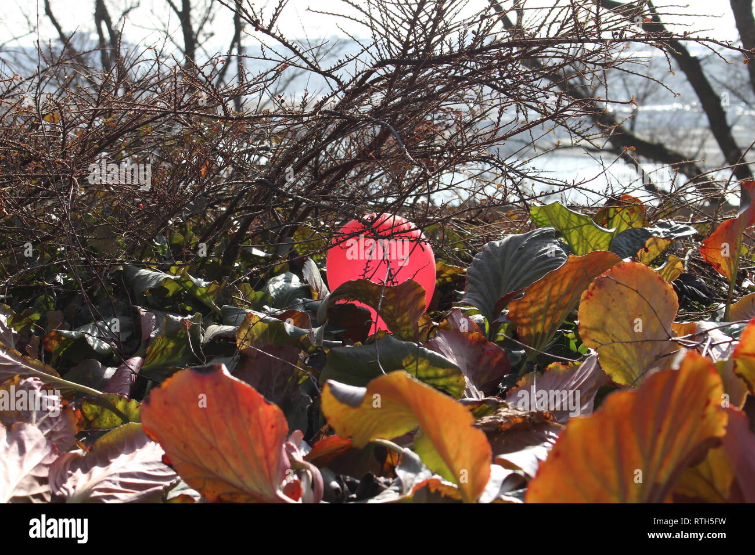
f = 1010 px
Give me the depth of the green leaf at pixel (391,361). Give it in m. Answer in a sentence.
Answer: I'd estimate 1.35 m.
Give me the depth of the point at (266,422). Give it in m. Answer in a sentence.
Answer: I'd estimate 1.04 m.
Give me the depth of the red-tinged leaf at pixel (636,439). Give it in m. Answer in a sentence.
Answer: I'd estimate 0.95 m.
Give me the depth of the point at (31,394). Give it in m. Answer in a sentence.
Answer: I'd estimate 1.31 m.
